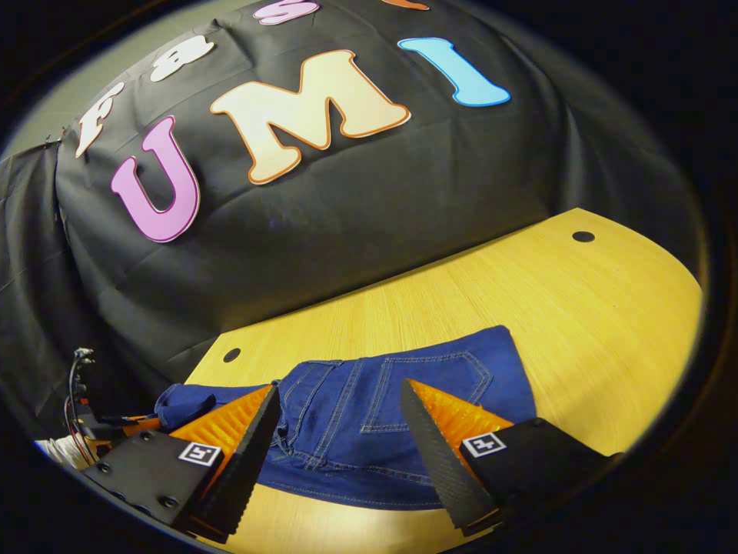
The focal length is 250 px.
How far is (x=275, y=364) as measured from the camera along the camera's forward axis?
0.44 metres

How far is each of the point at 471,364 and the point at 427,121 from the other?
1.592 feet

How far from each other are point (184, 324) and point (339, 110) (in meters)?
0.78

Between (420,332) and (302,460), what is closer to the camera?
(302,460)

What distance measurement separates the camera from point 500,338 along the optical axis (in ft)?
0.81

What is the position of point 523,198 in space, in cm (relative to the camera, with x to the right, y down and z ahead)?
(37.0, -20.6, 46.5)

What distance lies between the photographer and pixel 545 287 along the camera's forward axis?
12.70 inches

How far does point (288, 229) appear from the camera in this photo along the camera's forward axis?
0.48 m

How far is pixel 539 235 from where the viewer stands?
451 mm

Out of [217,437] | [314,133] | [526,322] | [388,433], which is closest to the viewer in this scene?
[217,437]

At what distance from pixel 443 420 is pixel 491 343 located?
18.4cm

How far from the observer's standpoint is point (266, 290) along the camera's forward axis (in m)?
0.56

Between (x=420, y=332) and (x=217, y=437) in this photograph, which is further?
(x=420, y=332)

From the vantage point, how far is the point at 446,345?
28.5 cm

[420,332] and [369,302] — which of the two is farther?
[369,302]

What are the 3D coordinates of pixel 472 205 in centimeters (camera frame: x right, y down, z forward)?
(22.5, -17.3, 47.2)

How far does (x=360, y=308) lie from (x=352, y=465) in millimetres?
354

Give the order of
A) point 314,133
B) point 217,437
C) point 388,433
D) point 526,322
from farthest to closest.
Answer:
point 314,133
point 526,322
point 388,433
point 217,437

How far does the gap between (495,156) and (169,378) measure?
4.584 ft

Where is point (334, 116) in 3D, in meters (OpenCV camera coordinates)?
(-0.055, -0.357, 0.380)

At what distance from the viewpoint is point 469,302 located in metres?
0.38

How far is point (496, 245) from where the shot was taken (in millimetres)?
494

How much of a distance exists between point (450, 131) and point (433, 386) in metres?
0.51
